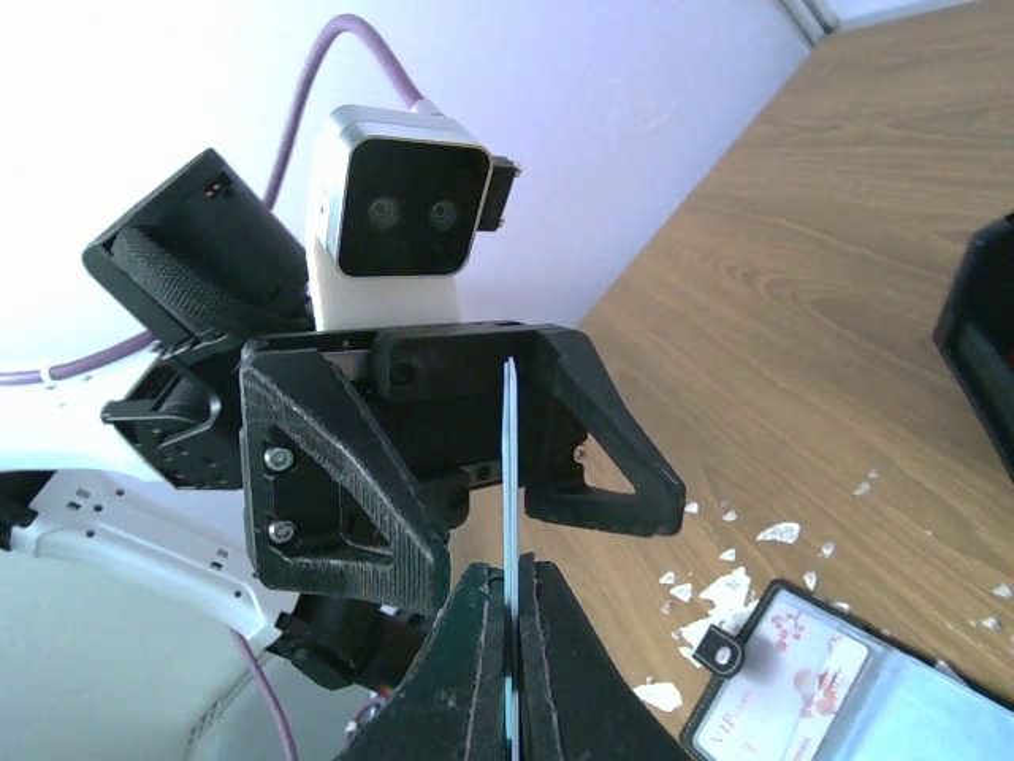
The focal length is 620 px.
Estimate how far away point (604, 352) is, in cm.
65.3
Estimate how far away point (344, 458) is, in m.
0.136
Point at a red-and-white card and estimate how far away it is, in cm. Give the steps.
Location: (772, 712)
Opposite edges: (741, 671), (830, 723)
Size in the image = sqrt((830 - 741)^2 + (723 - 671)^2) = 103 px
True size ≈ 4.9 cm
Depth = focal length * true size / size in the image = 620 * 4.9 / 103 = 29.5 cm
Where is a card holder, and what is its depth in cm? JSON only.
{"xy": [821, 688], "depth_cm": 28.9}
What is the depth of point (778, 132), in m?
0.637
